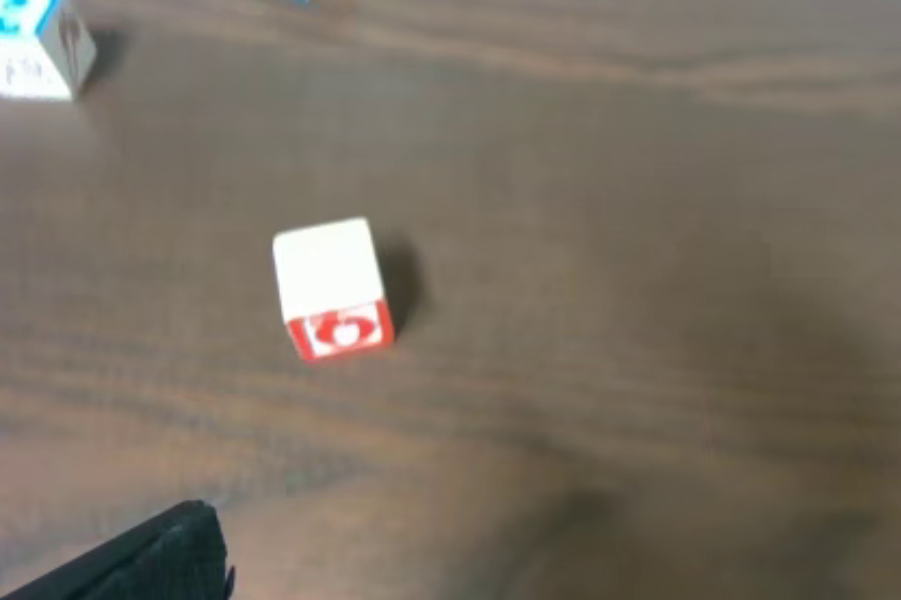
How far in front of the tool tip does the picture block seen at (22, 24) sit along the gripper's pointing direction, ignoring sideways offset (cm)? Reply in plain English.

Approx. 20.3 cm.

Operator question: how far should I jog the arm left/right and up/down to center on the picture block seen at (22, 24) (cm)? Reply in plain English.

I'd say 19.9 cm to the left and 5.6 cm up.

